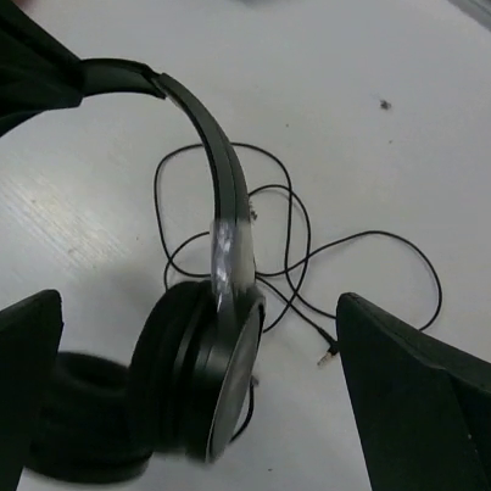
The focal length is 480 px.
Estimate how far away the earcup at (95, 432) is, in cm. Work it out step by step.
True size ≈ 4.9 cm
Edge pixels: (82, 483), (114, 363)
Size in the image = √((114 - 82)² + (483 - 363)²) = 124 px
Depth = focal length · true size / size in the image = 480 · 4.9 / 124 = 19.0 cm
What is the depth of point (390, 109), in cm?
44.6
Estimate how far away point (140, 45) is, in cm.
45.4
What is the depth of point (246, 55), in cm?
45.6
